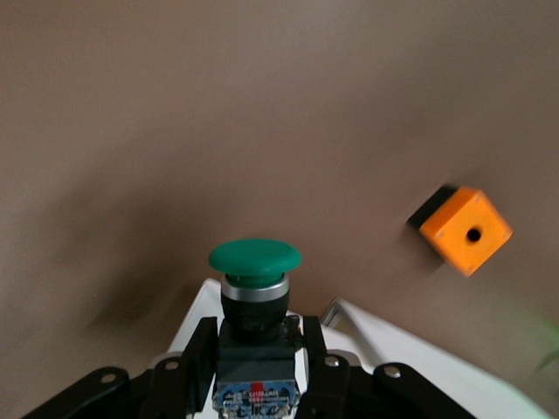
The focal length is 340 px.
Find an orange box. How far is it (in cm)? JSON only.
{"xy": [465, 229], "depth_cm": 39.1}
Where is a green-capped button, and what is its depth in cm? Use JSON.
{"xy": [254, 259], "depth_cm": 13.3}
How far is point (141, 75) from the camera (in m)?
0.352
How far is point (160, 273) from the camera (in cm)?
40.6
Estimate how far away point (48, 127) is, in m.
0.350
